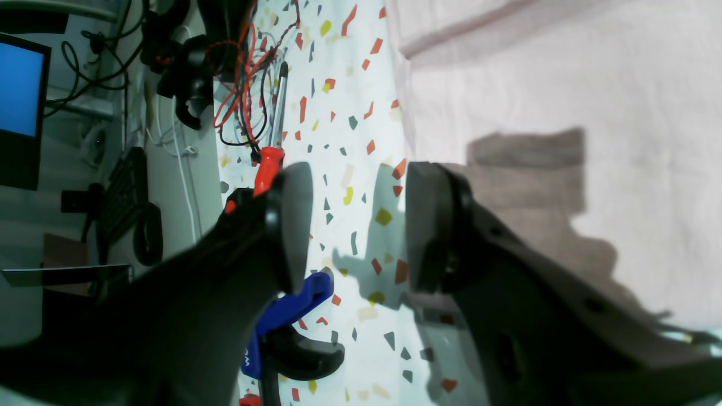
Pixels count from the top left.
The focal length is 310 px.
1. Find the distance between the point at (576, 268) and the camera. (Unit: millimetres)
112 millimetres
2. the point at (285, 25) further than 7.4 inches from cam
yes
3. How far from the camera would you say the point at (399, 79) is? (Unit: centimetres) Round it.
18 centimetres
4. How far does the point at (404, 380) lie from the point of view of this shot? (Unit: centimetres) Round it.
17 centimetres
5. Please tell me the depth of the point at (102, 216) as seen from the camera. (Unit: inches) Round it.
35 inches
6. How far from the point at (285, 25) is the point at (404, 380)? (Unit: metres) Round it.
0.29 metres
